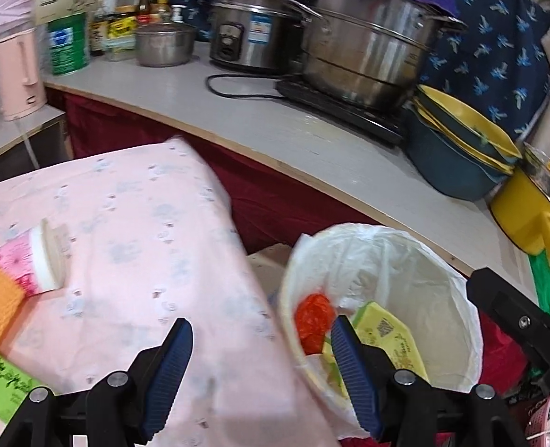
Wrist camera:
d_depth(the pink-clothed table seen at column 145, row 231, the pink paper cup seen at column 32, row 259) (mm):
100
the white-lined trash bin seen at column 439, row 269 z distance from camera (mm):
335
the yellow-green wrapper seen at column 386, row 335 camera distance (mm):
306
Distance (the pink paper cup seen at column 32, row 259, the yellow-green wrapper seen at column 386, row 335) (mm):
392
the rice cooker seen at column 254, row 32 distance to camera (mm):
609
